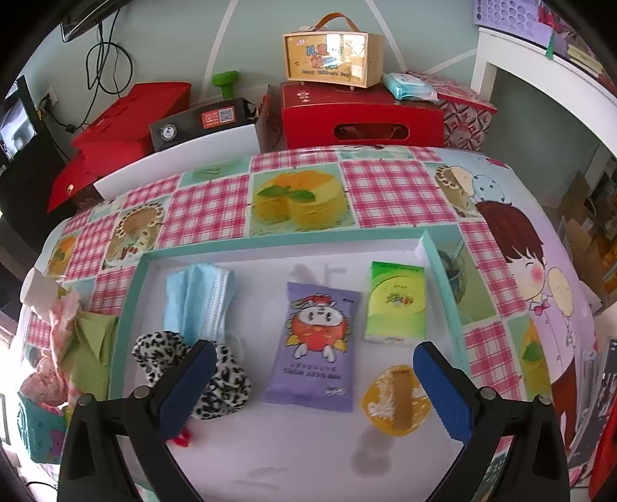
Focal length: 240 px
pixel [123, 188] depth from viewpoint (inches)	14.1
pixel [213, 304] depth value (inches)	7.2
pixel [208, 211] camera distance (inches)	10.6
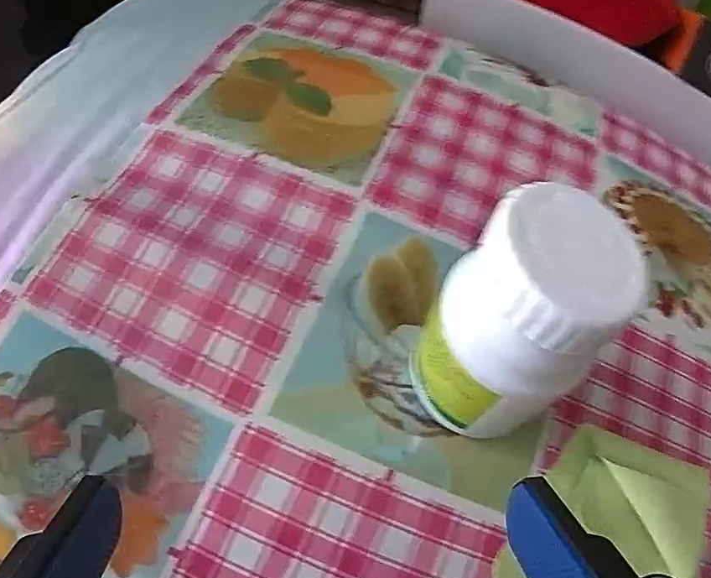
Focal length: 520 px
pixel [389, 224] depth from viewpoint (inches)	10.0
pixel [16, 434] depth value (inches)	6.8
pixel [391, 131] camera distance (inches)	11.3
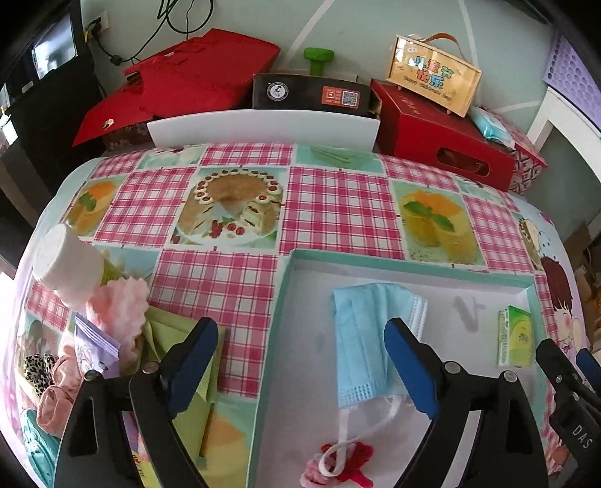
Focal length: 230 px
pixel [332, 113] depth from viewpoint (inches)	11.5
pixel [209, 207] depth value (inches)	9.2
pixel [334, 102] camera distance (inches)	11.2
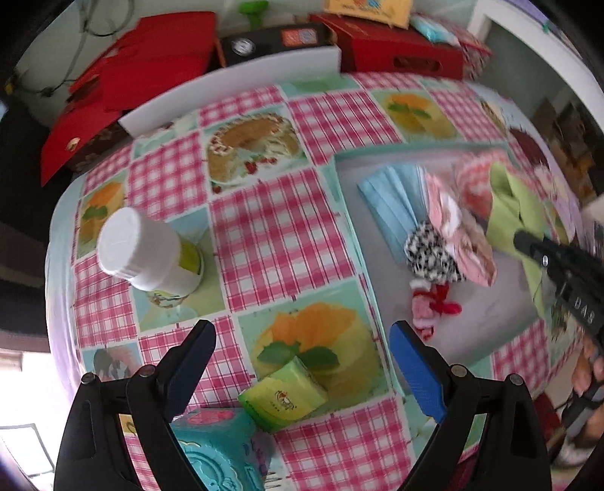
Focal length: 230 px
pixel [424, 395] depth from viewpoint (inches)	2.7
pixel [219, 325] depth value (inches)	7.9
pixel [160, 308] camera distance (inches)	8.2
